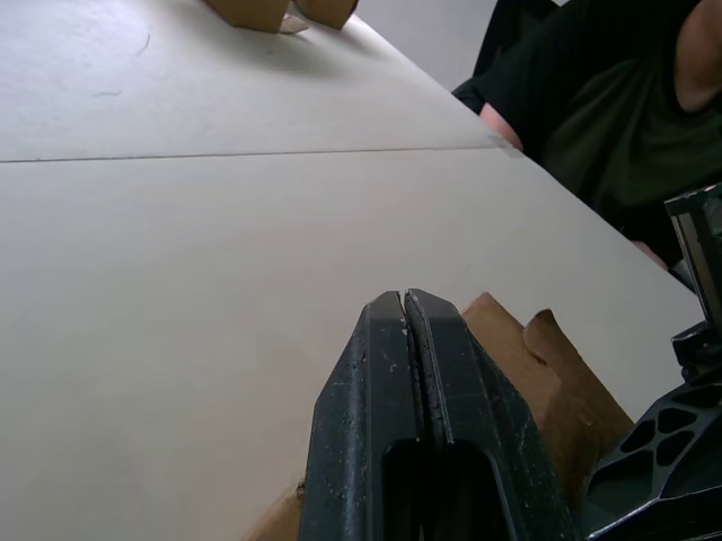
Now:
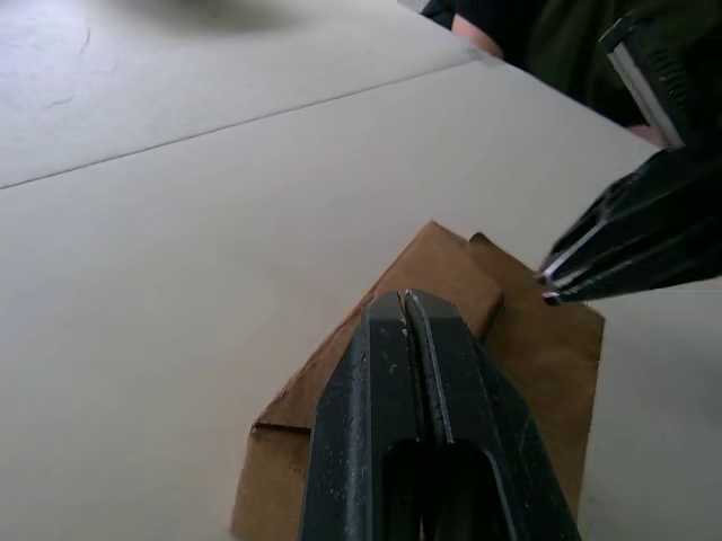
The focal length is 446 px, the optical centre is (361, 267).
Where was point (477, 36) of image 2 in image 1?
[502, 126]
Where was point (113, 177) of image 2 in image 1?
[144, 176]
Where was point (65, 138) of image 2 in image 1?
[105, 127]
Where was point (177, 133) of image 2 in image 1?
[215, 149]
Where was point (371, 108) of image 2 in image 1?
[401, 169]
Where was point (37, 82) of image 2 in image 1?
[90, 71]
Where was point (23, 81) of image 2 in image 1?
[76, 66]
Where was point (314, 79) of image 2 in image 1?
[352, 129]
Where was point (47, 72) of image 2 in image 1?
[102, 64]
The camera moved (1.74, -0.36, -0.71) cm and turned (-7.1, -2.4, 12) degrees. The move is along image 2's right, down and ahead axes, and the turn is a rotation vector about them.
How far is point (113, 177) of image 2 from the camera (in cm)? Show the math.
In image 1: (144, 176)
Lens distortion: small
Without the rotation = (144, 176) rotated by (7.1, 2.4, -12) degrees = (141, 166)
Parallax in x = 141 − 113 = 28 px
Pixels from centre = 141 − 361 = -220 px
Depth = (focal length × move right − pixels from centre × move ahead) ÷ parallax = (446 × 1.74 − (-220) × (-0.71)) ÷ 28 = (776.04 − 156.2) ÷ 28 = 619.84 ÷ 28 = 22.1 cm
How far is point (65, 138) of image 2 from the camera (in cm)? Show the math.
In image 1: (105, 127)
Lens distortion: small
Without the rotation = (105, 127) rotated by (7.1, 2.4, -12) degrees = (90, 125)
Parallax in x = 90 − 65 = 25 px
Pixels from centre = 90 − 361 = -271 px
Depth = (focal length × move right − pixels from centre × move ahead) ÷ parallax = (446 × 1.74 − (-271) × (-0.71)) ÷ 25 = (776.04 − 192.41) ÷ 25 = 583.63 ÷ 25 = 23.3 cm
